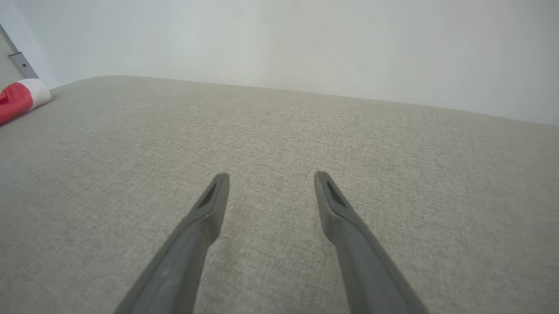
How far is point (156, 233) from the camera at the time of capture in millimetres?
116

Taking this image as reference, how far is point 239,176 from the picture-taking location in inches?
5.71

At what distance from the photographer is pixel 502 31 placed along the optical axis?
0.28m

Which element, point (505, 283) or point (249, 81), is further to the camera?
point (249, 81)

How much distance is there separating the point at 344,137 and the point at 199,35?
0.45m

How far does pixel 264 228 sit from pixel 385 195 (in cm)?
7.4

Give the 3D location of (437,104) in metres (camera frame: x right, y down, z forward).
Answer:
(0.281, -0.090, 0.372)

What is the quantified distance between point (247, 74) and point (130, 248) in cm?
44.1

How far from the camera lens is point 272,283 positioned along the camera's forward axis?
9.4 centimetres

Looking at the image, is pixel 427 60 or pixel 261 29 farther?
pixel 261 29

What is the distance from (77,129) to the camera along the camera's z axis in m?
0.21

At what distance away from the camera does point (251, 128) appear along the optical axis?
195 millimetres

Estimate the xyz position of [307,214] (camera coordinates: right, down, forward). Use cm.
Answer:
(1.6, 3.3, 11.9)

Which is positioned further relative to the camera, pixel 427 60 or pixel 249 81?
pixel 249 81

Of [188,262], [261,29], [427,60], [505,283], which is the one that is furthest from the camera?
[261,29]

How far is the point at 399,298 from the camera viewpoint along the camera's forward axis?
5.3 centimetres

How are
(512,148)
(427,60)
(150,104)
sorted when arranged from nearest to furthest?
(512,148), (150,104), (427,60)

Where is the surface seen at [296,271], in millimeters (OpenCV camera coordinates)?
(8, 53, 97)

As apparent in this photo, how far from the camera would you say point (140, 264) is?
4.07 inches

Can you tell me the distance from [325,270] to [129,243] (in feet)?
0.33

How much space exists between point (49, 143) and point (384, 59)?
0.46 m

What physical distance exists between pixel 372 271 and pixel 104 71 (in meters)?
0.89

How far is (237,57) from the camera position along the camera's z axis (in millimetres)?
471
